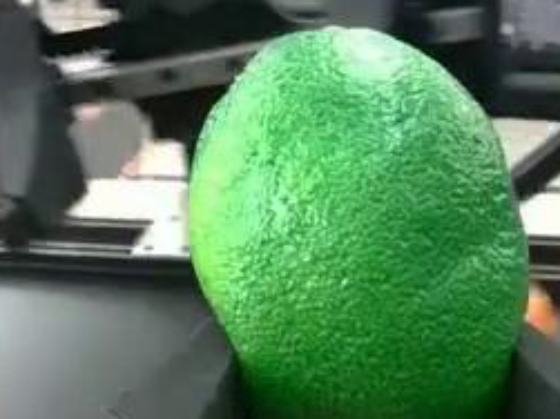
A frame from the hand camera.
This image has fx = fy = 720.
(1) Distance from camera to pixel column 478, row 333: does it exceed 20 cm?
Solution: nope
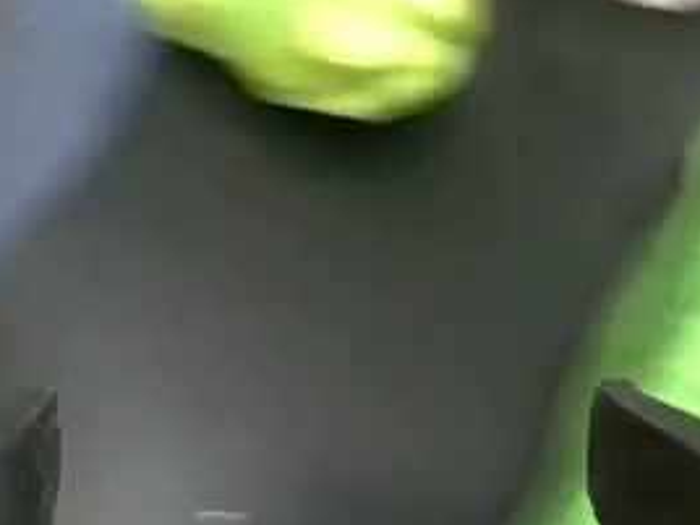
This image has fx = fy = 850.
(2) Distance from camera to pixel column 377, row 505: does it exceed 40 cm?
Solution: nope
